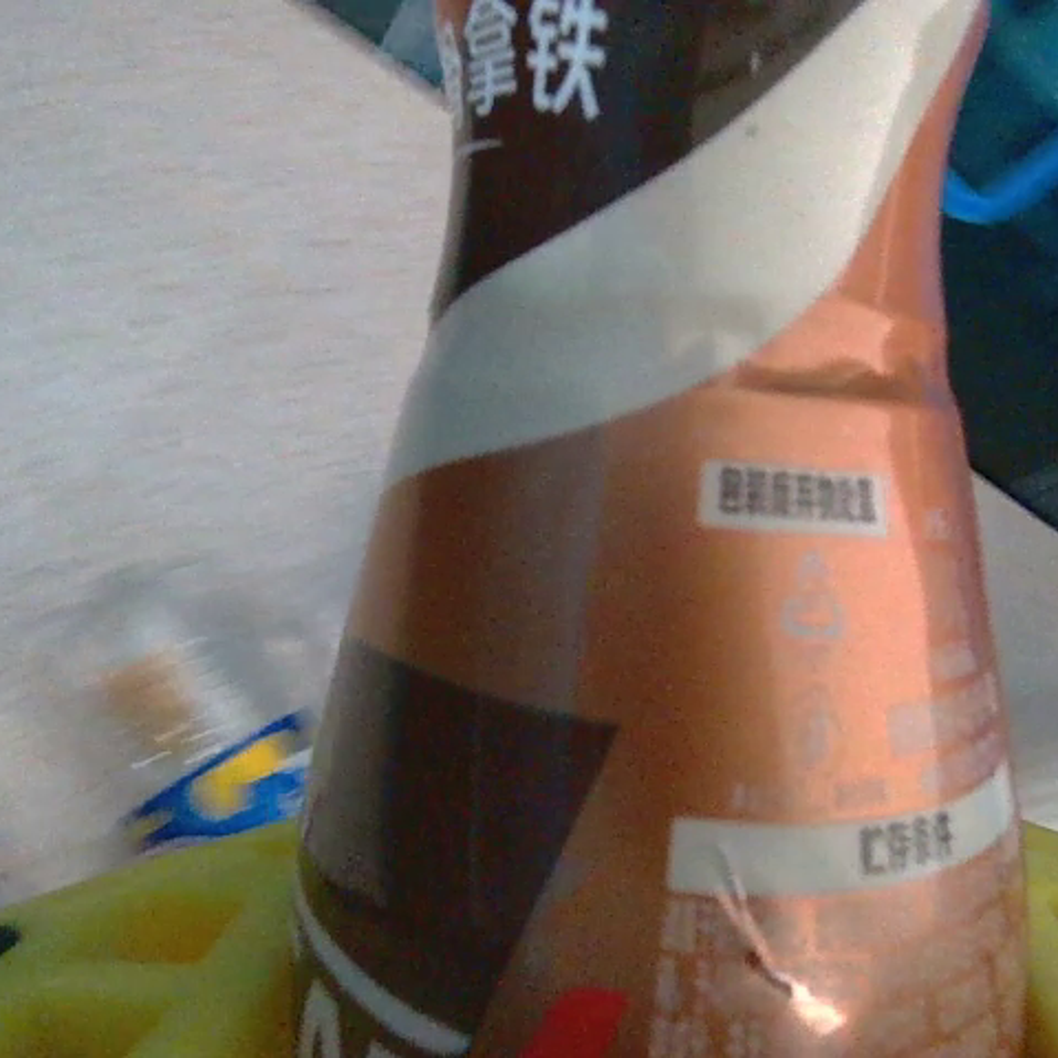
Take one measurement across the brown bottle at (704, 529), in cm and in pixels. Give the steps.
Actual size ~ 4.5 cm
Edge pixels: (375, 529), (975, 529)
Size in the image = 975 - 375 = 600 px
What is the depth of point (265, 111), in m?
0.42
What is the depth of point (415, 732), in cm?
5.7
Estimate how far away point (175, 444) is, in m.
0.33
